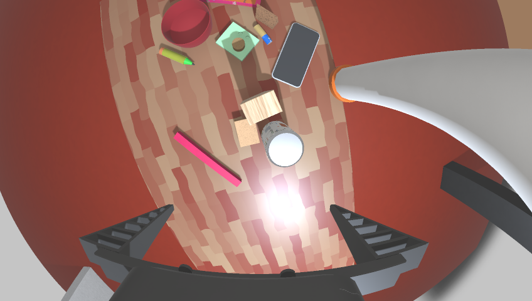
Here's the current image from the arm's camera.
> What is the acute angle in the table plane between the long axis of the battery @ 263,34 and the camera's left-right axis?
Approx. 53°.
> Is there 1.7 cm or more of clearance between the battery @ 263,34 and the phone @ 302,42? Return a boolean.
True
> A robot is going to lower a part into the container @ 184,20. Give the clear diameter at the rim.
Approx. 10.4 cm.
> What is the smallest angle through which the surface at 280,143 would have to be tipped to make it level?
Approx. 0°.
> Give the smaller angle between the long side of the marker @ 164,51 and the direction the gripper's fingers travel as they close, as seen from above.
Approx. 29°.
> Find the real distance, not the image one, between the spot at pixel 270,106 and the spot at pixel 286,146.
Approx. 8.0 cm.
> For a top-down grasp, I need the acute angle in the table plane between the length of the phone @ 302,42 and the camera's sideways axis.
Approx. 69°.
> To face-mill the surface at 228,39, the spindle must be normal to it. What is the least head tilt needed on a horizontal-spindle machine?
Approx. 90°.
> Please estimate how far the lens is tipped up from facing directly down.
Approx. 17°.
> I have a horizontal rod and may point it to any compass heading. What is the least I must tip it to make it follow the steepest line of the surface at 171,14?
Approx. 86°.
